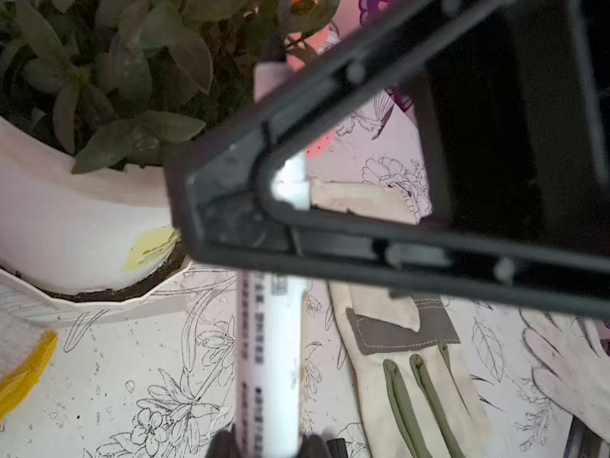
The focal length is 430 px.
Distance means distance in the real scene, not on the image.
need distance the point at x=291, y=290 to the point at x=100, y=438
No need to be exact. ~22 centimeters
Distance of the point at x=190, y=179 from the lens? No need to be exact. The depth is 6 centimeters.
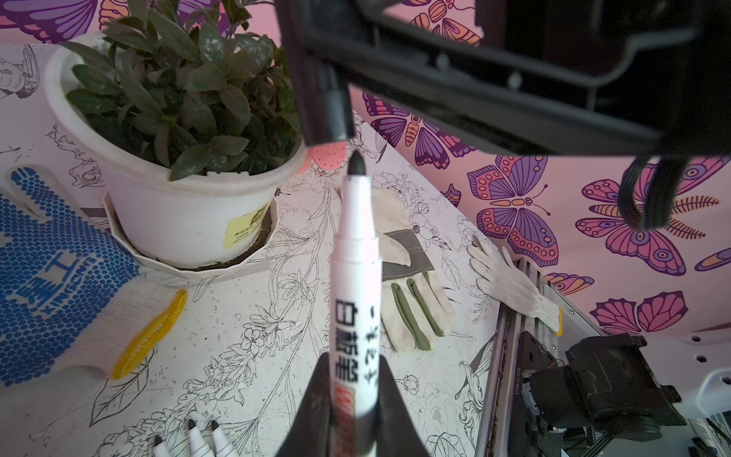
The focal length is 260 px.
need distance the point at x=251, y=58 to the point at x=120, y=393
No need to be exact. ~24 centimeters
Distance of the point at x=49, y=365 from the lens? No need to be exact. The depth is 18 centimeters.
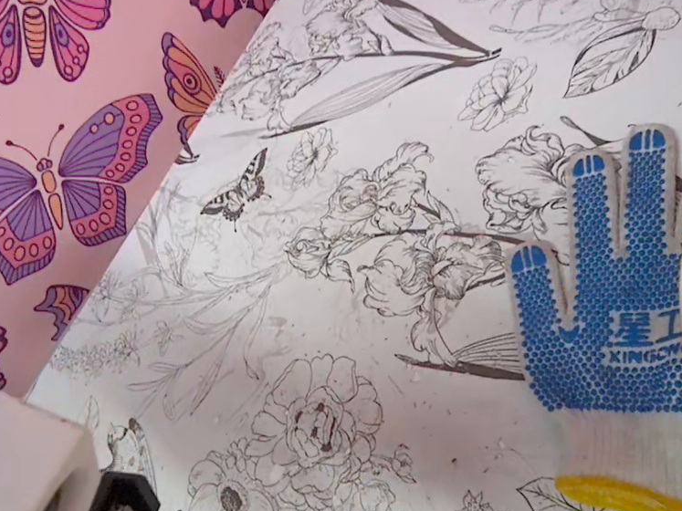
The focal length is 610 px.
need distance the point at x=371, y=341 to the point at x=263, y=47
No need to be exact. ~40 centimeters
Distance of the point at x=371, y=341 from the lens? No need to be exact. The depth is 44 centimeters.
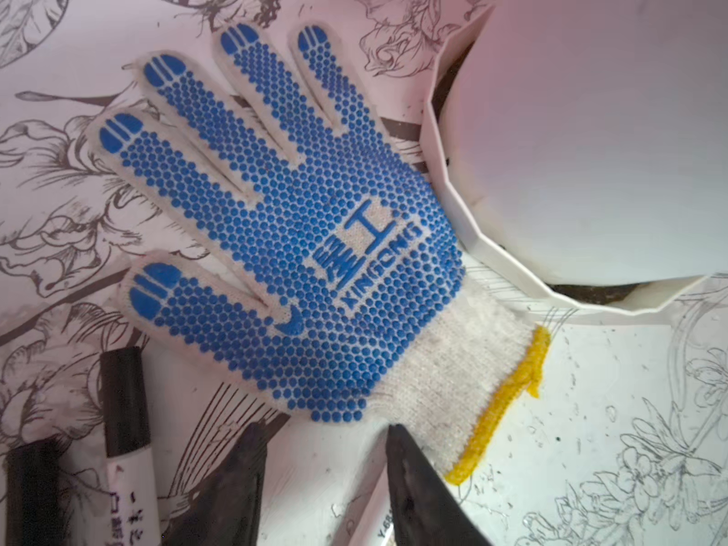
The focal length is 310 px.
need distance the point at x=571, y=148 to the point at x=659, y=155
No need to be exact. ~2 centimeters
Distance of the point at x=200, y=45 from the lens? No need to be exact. The depth is 15 centimeters.
